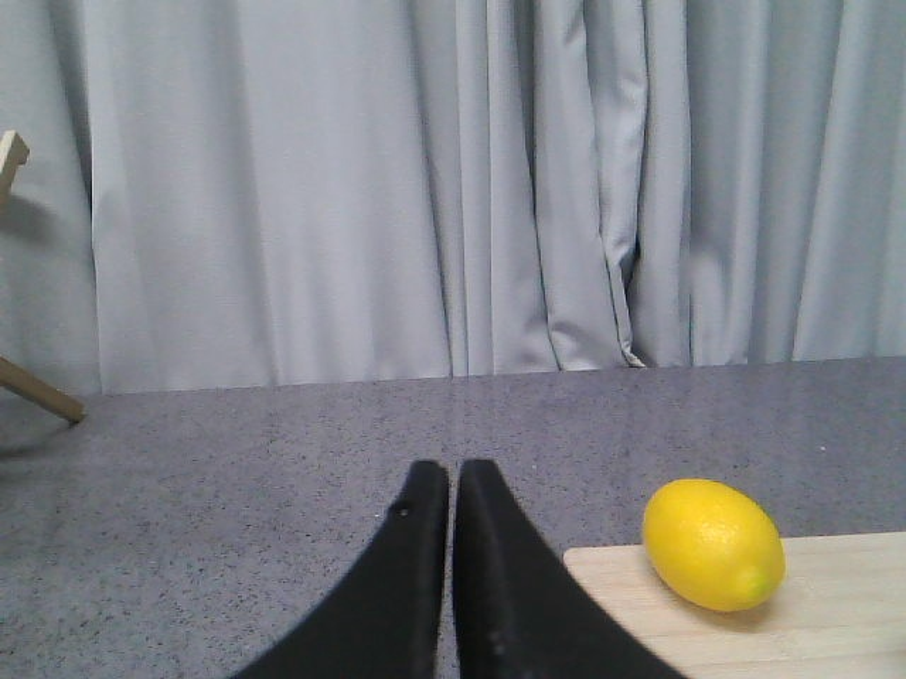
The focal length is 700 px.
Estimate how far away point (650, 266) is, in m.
0.723
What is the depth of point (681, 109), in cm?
66.6
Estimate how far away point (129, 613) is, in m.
0.433
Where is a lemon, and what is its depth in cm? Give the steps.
Location: (712, 543)
Opposite edges: (670, 586), (754, 502)
Size in pixels = √((754 − 670)² + (586 − 502)²) = 119 px
Actual size ≈ 6.5 cm
Distance from the camera = focal length × actual size ÷ size in pixels = 700 × 6.5 ÷ 119 = 38.2 cm
